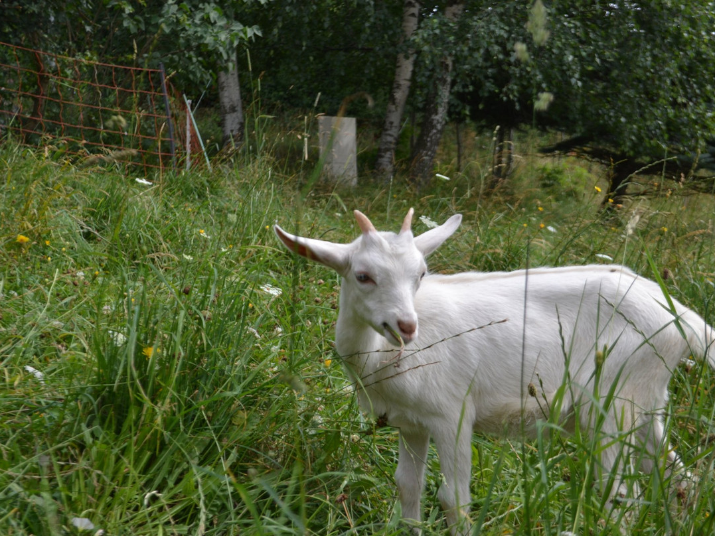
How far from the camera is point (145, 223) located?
171 inches

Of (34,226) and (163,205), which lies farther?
(163,205)

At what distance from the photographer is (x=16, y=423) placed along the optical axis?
2.34 metres

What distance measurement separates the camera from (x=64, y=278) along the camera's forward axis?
3.56 meters

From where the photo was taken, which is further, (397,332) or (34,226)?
(34,226)

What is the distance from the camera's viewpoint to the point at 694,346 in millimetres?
2884

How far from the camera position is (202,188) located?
5.61 m

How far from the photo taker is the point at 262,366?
263 centimetres

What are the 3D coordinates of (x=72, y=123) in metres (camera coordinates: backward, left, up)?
(-7.58, 3.31, 1.69)

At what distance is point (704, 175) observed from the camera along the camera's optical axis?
1027cm

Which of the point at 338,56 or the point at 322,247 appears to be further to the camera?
the point at 338,56

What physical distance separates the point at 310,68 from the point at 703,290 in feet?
33.9

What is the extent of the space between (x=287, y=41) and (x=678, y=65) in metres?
6.81

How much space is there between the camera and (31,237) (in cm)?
399

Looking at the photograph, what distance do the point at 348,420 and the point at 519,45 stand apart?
1476 millimetres

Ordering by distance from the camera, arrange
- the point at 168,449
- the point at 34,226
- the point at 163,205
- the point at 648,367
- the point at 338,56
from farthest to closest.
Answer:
the point at 338,56
the point at 163,205
the point at 34,226
the point at 648,367
the point at 168,449

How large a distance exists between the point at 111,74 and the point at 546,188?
892 centimetres

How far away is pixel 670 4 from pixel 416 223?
6658 mm

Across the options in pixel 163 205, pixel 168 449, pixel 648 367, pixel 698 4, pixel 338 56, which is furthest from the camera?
pixel 338 56

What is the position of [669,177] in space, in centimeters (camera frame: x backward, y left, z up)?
(-1088, -520, 151)

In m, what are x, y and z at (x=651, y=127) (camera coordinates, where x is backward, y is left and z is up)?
(-10.54, -4.75, 2.27)

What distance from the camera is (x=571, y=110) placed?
11.3 metres

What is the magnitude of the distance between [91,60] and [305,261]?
4858 mm
